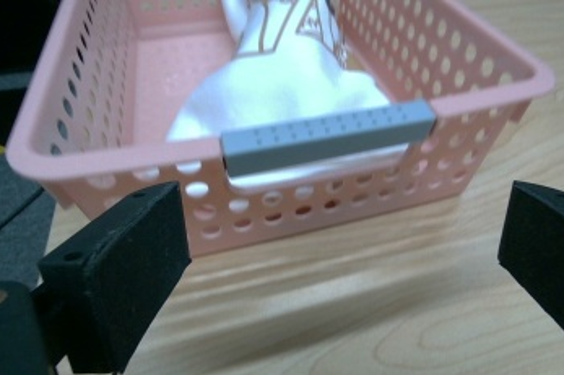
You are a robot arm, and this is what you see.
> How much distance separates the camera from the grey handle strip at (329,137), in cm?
12.2 cm
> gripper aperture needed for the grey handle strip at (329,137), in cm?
1.4 cm
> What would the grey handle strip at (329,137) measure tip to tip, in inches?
3.1 in
